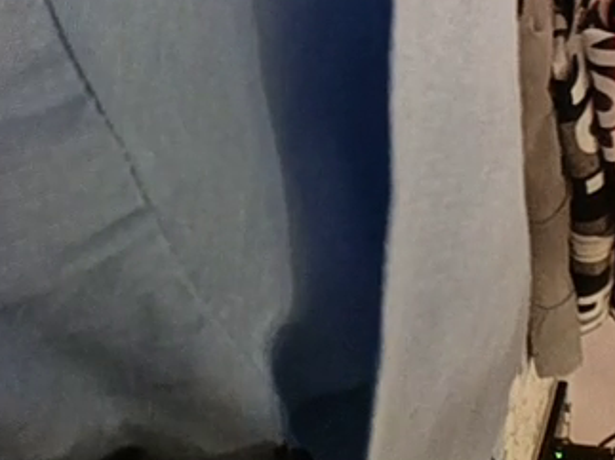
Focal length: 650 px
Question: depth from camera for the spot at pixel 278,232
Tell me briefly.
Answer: It's about 11.0cm away.

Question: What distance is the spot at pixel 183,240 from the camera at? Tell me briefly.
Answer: It's roughly 9.1cm from the lens.

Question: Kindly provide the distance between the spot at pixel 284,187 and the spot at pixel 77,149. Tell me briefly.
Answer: roughly 4.2cm

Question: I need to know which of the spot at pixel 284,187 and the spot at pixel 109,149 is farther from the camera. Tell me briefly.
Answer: The spot at pixel 284,187, by depth.

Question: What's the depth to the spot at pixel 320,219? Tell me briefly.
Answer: 11.5cm.

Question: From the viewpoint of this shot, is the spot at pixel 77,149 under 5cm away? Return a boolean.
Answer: False

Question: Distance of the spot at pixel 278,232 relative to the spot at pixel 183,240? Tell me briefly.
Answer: Roughly 2.3cm in a straight line.

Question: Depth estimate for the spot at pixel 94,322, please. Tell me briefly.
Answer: Somewhere near 7.9cm.

